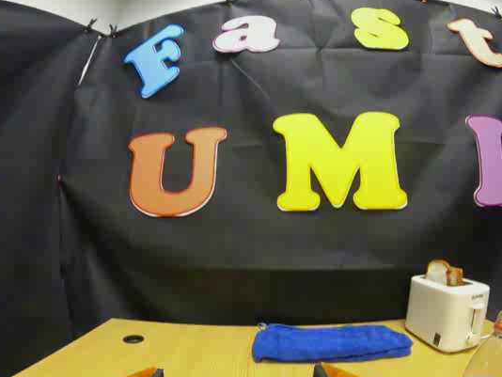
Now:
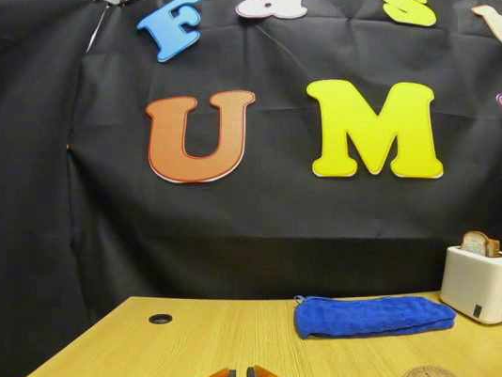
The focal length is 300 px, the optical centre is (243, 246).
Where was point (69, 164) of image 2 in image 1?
[59, 194]
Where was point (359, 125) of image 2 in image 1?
[323, 159]
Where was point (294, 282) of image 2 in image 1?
[263, 310]
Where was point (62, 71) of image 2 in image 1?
[55, 105]
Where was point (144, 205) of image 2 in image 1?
[124, 235]
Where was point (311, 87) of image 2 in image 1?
[278, 123]
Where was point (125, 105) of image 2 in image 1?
[111, 140]
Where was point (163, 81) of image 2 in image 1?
[145, 117]
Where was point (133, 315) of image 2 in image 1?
[109, 334]
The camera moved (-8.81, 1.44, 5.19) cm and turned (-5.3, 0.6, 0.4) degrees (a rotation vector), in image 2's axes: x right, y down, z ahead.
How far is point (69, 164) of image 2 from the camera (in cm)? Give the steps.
Same point in image 1: (59, 194)
Lens distortion: too large to triangulate
Estimated depth ≈ 77.6 cm
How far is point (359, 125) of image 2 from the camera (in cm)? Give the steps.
Same point in image 1: (323, 159)
Lens distortion: too large to triangulate
Estimated depth ≈ 64.5 cm
